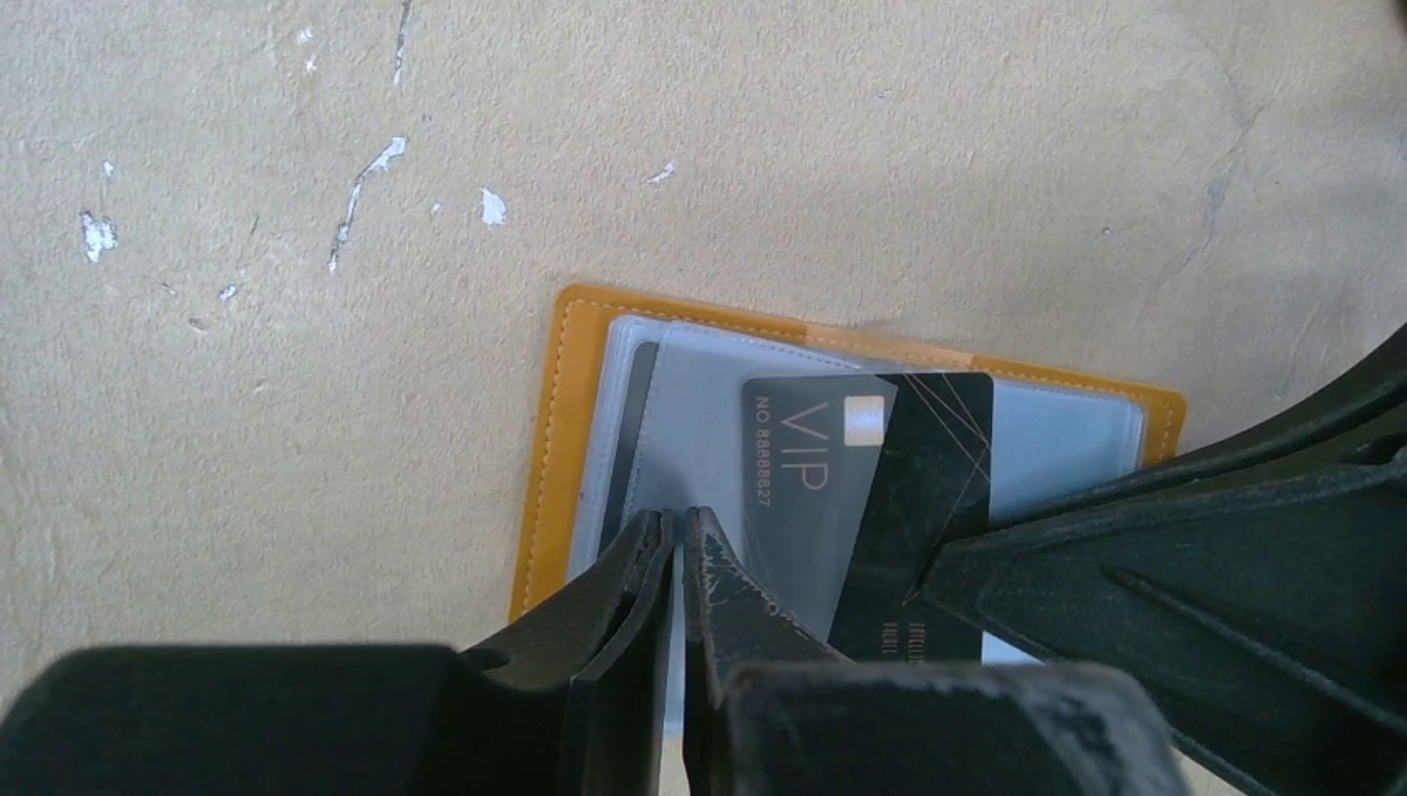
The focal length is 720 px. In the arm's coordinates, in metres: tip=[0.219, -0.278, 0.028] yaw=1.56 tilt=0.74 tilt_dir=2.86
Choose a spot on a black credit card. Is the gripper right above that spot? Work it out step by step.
Black credit card: at (866, 473)
Going straight down, the gripper lands at: (661, 503)
Offset right in the picture: about 0.045 m
Offset up in the picture: about 0.008 m
Picture right, in the arm's axes = (cos(yaw), sin(yaw)) = (cos(1.56), sin(1.56)) = (0.011, 1.000)
Picture up, in the arm's axes = (-sin(yaw), cos(yaw)) = (-1.000, 0.011)
Move = offset right * picture right + offset up * picture up = 0.045 * (0.011, 1.000) + 0.008 * (-1.000, 0.011) = (-0.008, 0.045) m
New position = tip + move = (0.219, -0.278) + (-0.008, 0.045) = (0.211, -0.233) m
Length of the move = sqrt((-0.008)^2 + 0.045^2) = 0.046 m
Lined up (within 0.02 m)? 0.046 >= 0.02, so no
